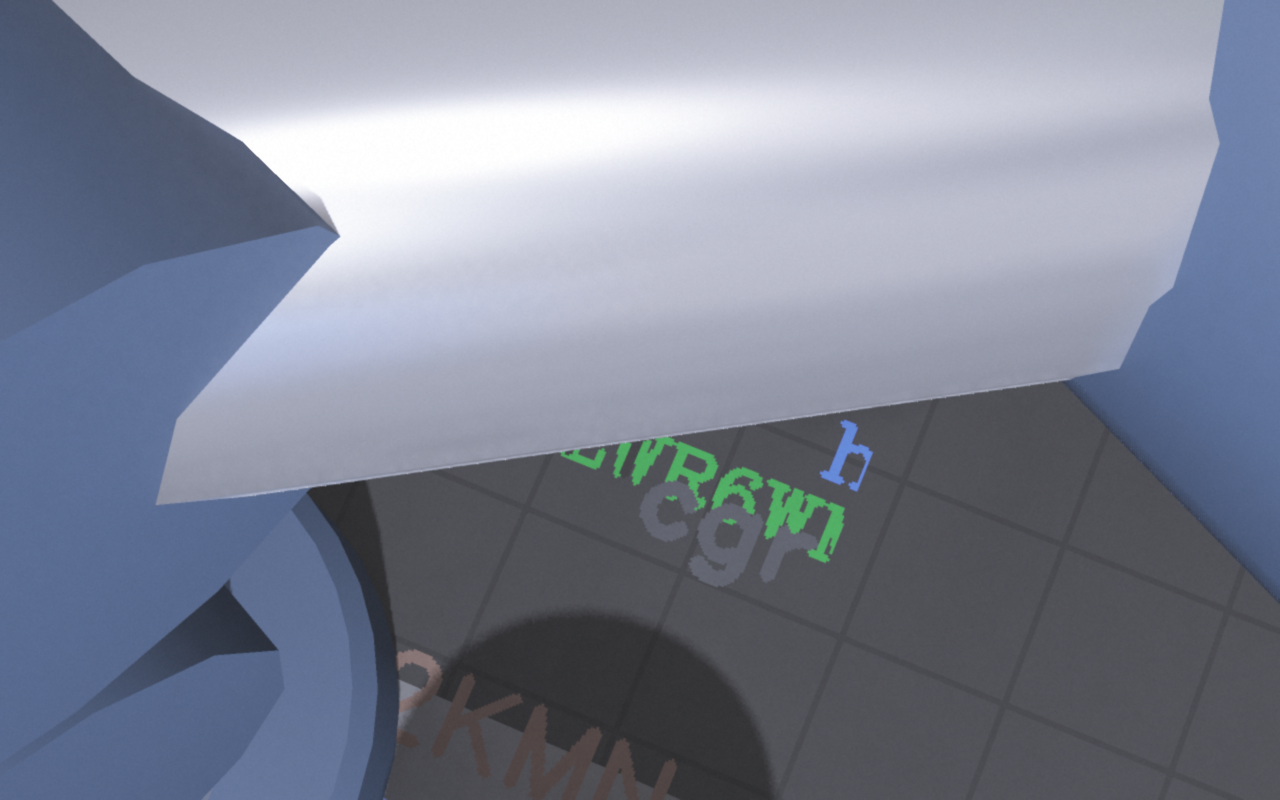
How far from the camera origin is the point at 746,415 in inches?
7.63

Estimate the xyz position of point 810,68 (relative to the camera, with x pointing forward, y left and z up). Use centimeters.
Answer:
(17.2, -1.5, 2.8)

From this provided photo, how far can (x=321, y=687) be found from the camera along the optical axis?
367 millimetres

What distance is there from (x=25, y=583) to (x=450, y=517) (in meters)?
0.24

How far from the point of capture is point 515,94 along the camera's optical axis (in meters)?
0.17

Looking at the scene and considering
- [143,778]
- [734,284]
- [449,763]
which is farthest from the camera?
[449,763]

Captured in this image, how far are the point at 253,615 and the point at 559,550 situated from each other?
0.07 m

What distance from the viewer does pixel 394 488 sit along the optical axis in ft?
1.35

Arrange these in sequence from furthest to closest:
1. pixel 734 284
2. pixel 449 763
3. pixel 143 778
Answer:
pixel 449 763, pixel 143 778, pixel 734 284

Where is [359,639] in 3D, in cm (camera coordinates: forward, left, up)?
(37.1, 5.2, -4.4)

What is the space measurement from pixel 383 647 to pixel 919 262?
0.22 m

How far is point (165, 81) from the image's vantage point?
16.0cm

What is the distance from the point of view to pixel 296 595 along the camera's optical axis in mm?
372

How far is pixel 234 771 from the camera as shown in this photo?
36.4cm

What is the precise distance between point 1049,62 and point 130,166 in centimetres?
8.0

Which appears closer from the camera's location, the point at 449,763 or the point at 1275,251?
the point at 1275,251

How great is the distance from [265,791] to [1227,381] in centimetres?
22.4

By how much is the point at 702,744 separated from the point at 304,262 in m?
0.25

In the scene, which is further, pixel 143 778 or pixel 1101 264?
pixel 143 778

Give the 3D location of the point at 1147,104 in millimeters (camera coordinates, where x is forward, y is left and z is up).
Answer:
(181, -46, 27)

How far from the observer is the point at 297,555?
374 mm

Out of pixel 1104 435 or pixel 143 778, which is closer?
pixel 143 778

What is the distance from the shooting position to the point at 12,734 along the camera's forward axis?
204 millimetres
